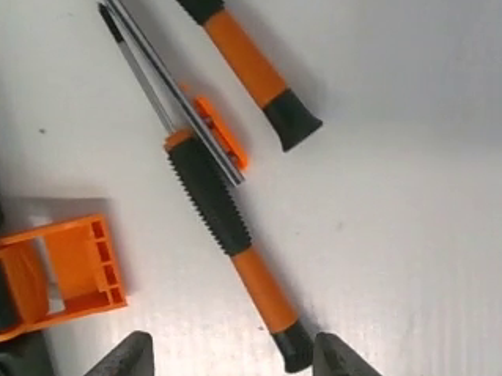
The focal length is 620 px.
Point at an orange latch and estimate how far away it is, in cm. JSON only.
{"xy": [79, 250], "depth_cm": 22.7}
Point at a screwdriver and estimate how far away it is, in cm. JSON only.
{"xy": [205, 186], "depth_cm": 21.1}
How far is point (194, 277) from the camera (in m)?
0.233
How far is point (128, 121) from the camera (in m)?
0.218
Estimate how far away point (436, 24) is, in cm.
19.3
